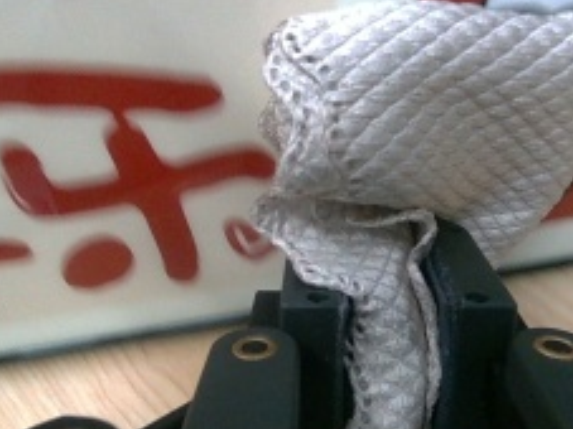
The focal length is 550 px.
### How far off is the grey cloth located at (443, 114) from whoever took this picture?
7.8 cm

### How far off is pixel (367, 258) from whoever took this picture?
8.5 cm

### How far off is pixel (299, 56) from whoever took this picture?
7.5 cm

